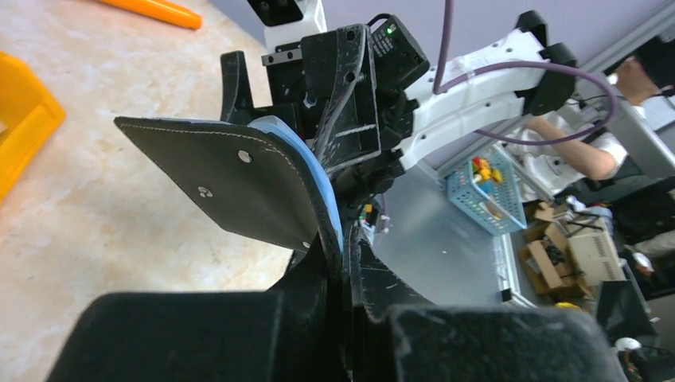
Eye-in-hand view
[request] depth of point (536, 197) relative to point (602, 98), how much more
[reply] Approximately 22.3 in
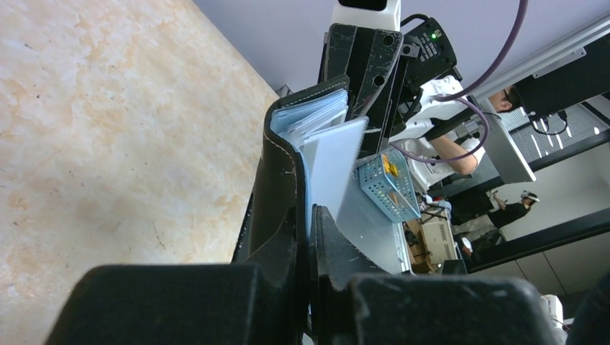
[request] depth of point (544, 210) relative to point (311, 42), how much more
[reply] Approximately 125.0 in
